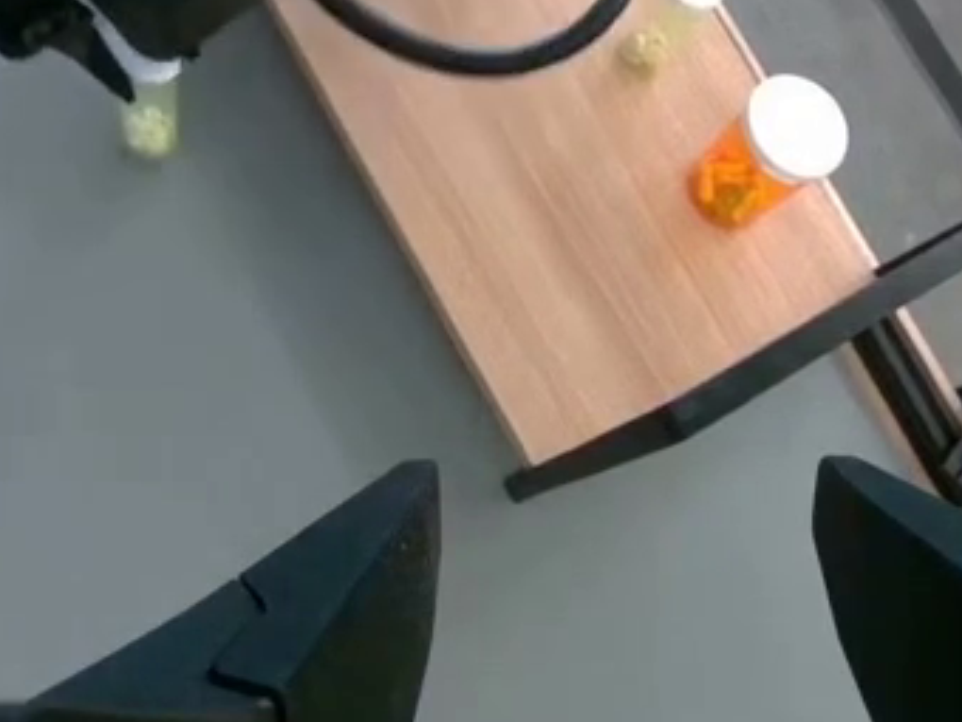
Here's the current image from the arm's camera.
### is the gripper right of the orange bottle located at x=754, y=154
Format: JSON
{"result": false}

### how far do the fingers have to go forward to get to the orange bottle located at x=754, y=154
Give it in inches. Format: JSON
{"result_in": 11.0}

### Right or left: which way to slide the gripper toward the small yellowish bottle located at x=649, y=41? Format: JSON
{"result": "right"}

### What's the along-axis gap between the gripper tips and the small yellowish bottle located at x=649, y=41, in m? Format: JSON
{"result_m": 0.340}

